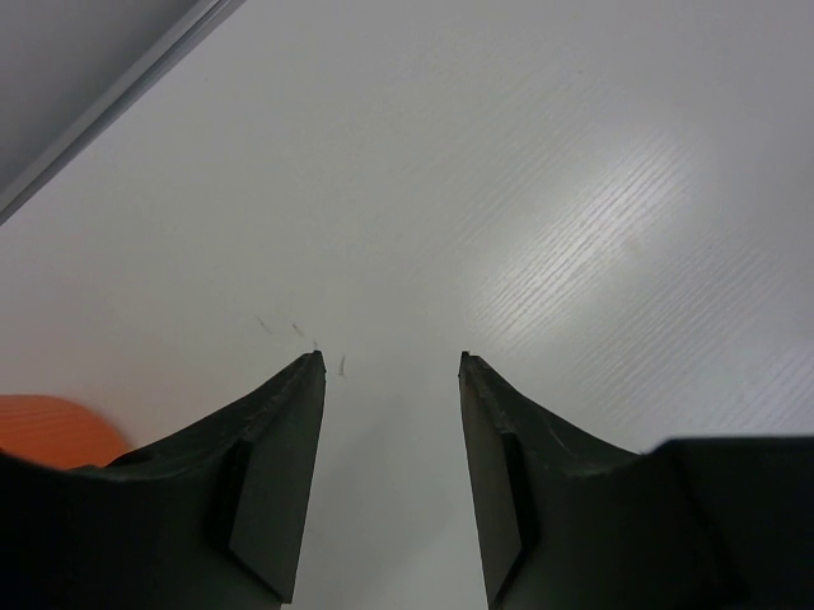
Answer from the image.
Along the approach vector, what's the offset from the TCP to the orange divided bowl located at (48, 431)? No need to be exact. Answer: 32 mm
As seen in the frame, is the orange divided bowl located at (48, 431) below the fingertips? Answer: yes
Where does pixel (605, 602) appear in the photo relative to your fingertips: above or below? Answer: below
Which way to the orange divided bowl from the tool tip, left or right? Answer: left
